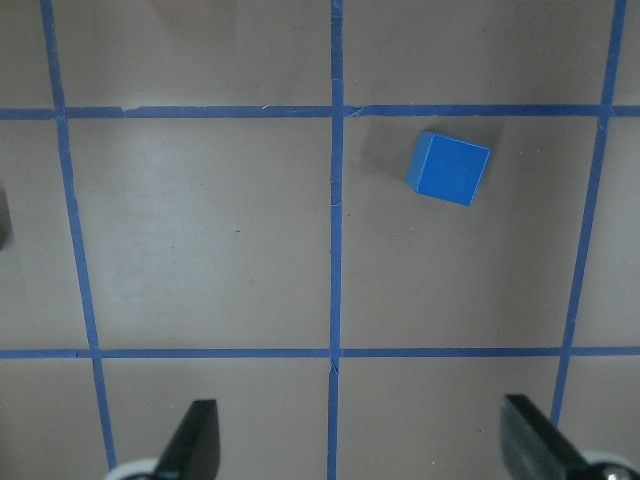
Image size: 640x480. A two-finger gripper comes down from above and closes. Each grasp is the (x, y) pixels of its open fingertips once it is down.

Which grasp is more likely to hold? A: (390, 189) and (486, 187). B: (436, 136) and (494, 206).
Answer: A

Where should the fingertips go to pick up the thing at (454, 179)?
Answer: [[429, 203], [457, 126]]

